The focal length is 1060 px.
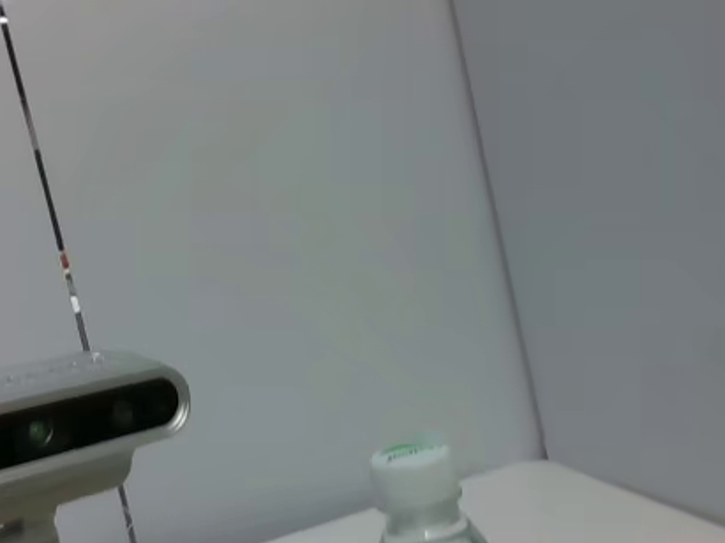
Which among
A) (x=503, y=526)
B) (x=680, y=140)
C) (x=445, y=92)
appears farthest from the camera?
(x=445, y=92)

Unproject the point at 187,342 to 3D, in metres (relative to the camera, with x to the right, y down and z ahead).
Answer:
(-0.140, 0.057, 0.846)

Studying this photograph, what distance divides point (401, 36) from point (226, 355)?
29.5 centimetres

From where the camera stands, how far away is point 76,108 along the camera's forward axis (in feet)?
2.672

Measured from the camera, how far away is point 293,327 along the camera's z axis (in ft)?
2.846

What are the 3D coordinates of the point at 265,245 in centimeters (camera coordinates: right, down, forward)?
(-7.8, -2.1, 85.7)

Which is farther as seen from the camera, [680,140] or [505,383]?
[505,383]

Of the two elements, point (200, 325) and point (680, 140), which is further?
point (200, 325)

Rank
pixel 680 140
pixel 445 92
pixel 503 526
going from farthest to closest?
pixel 445 92, pixel 503 526, pixel 680 140

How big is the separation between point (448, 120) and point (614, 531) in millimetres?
352

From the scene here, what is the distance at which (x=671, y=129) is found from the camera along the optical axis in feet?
2.224

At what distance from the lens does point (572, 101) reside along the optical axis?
2.508 feet

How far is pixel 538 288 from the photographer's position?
0.864 metres

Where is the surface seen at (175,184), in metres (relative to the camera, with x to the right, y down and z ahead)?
(-0.147, -0.069, 0.836)

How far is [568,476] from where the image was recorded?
0.865 meters

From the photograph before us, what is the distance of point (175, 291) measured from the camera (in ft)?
2.761

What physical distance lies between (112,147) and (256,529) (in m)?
0.330

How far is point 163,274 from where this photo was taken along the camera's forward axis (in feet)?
2.750

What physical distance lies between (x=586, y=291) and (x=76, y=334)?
39.0cm

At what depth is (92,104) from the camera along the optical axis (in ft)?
2.680

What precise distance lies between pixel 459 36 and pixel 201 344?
327mm

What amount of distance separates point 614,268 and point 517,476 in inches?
8.53
